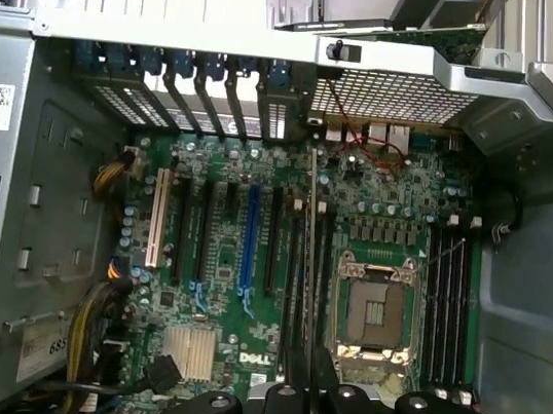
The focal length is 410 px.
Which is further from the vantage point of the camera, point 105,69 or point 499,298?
point 499,298

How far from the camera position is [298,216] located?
0.363 metres

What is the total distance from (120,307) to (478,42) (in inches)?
14.47

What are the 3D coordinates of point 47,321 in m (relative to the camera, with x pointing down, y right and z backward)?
(0.076, -0.153, -0.268)

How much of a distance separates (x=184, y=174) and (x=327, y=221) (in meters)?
0.136

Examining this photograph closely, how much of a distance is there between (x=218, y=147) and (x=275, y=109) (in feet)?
0.330

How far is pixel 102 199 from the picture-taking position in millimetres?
330

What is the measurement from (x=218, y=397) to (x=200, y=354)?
267 mm

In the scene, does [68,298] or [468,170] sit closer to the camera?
[68,298]

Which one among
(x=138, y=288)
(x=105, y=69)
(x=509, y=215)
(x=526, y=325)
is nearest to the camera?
(x=105, y=69)

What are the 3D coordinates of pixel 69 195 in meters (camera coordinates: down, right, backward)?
(-0.008, -0.145, -0.281)

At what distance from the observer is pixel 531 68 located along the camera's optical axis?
0.764 ft

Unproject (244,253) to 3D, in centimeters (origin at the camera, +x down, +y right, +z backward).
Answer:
(4.0, -2.8, -35.2)

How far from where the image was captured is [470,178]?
1.213 feet

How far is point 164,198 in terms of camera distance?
0.350 meters

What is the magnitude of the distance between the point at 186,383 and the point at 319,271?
0.149 meters

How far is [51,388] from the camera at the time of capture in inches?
10.54

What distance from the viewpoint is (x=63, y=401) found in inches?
11.40

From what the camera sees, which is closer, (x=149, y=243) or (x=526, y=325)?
(x=526, y=325)

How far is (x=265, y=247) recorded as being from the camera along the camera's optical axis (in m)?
0.361

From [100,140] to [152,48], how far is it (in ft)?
0.348

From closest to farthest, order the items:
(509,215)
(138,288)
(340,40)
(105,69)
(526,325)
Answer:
1. (340,40)
2. (105,69)
3. (526,325)
4. (509,215)
5. (138,288)

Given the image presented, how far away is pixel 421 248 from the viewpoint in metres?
0.362
